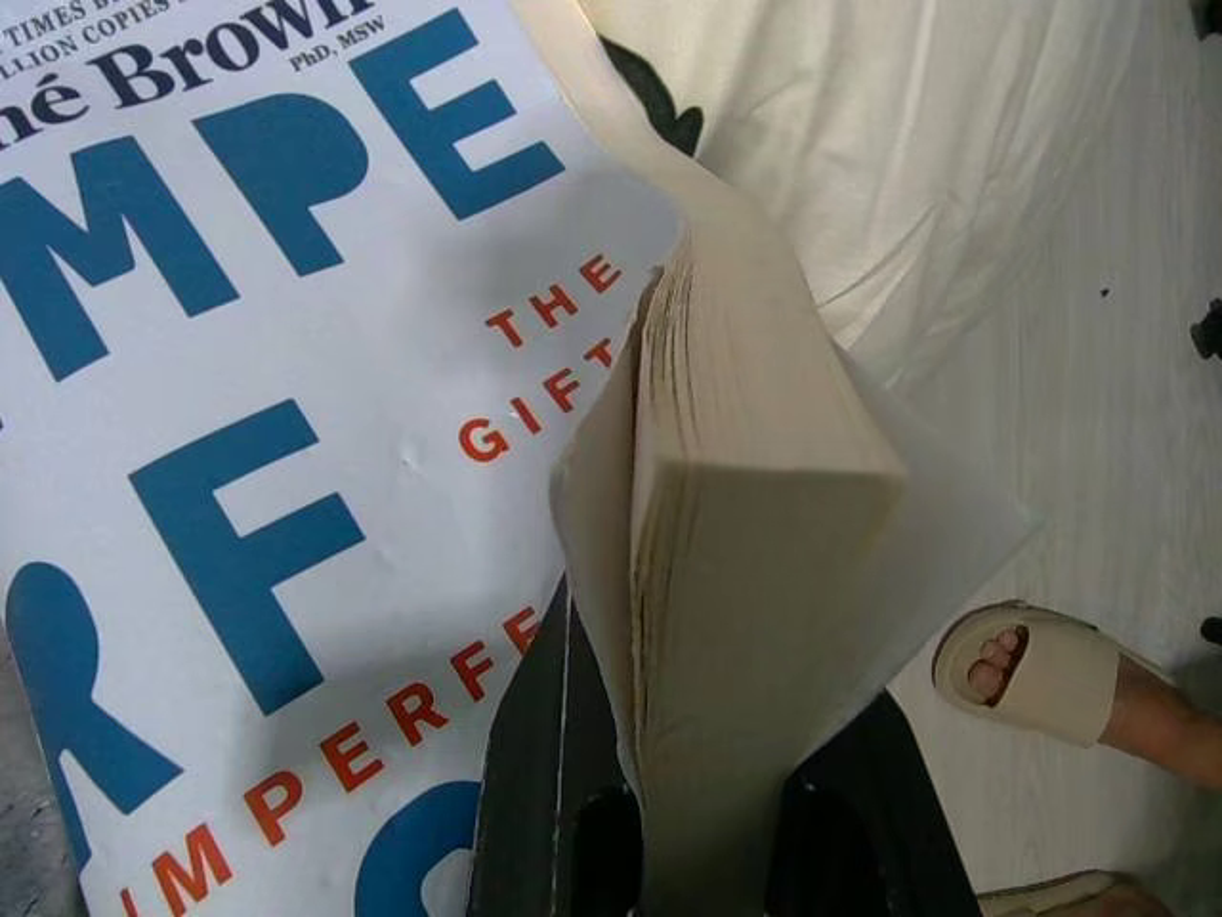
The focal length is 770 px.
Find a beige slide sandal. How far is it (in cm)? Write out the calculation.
Position in the image: (1058, 692)
Endpoints: (944, 640), (1114, 696)
Size in the image = sqrt((1114 - 944)^2 + (696 - 640)^2) = 179 px
True size ≈ 15.4 cm
Depth = focal length * true size / size in the image = 770 * 15.4 / 179 = 66.2 cm
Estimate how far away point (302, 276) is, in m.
0.124
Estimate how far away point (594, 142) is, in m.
0.144
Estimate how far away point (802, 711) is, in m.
0.063
